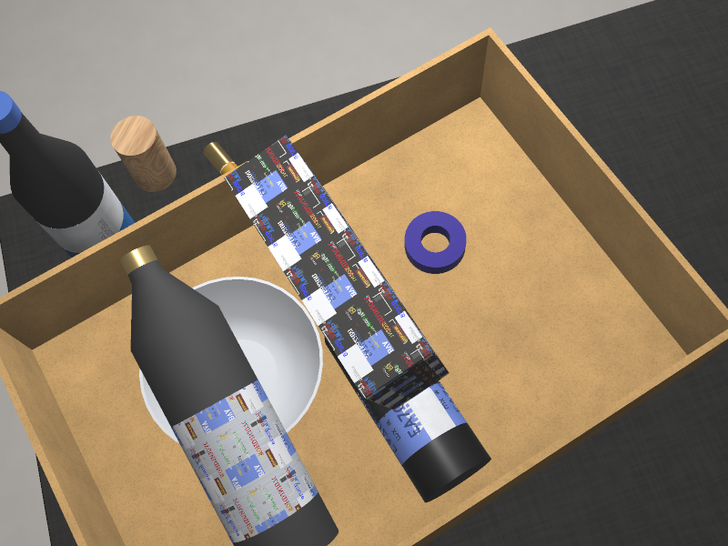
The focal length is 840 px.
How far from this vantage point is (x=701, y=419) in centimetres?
85.1

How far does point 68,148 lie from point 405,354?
367mm

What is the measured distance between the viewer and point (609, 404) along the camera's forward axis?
85.8cm

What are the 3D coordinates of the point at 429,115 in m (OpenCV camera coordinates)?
(0.075, -0.182, 0.969)

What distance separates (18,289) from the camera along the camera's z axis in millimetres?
810

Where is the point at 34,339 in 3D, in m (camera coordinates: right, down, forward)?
(-0.352, 0.071, 0.895)

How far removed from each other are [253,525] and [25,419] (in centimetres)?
23.3

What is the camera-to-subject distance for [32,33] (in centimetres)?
202.3

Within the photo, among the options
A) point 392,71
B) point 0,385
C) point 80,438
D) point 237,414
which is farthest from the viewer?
point 392,71

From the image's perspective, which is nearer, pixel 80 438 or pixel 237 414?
pixel 237 414

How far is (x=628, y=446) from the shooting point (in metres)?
0.84

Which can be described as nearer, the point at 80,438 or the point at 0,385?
the point at 80,438

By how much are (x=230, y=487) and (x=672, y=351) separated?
1.557ft

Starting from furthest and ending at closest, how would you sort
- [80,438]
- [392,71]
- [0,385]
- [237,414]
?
[392,71] > [0,385] > [80,438] > [237,414]

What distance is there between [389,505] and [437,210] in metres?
0.33

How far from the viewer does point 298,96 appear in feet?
6.29

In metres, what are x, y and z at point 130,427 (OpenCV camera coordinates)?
(-0.243, 0.161, 0.874)

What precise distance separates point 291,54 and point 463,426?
1.37 meters

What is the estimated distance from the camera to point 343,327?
0.66 meters

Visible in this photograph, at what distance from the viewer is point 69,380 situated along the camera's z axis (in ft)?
2.94

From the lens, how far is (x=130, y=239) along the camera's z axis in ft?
2.75

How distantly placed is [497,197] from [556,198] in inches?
2.61

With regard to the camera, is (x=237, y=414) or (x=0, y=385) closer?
(x=237, y=414)
